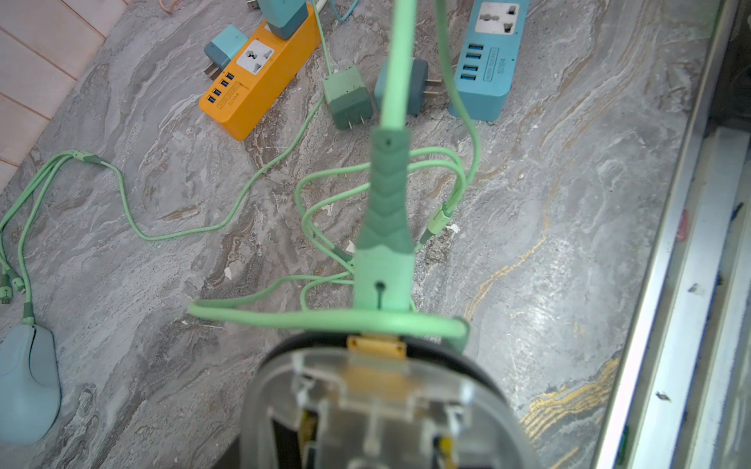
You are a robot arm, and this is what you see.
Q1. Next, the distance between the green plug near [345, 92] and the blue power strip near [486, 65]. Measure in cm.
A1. 12.9 cm.

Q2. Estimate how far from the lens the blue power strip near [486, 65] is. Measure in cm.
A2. 23.2 cm.

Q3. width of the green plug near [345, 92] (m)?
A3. 0.040 m.

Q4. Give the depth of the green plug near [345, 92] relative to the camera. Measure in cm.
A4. 25.4 cm.

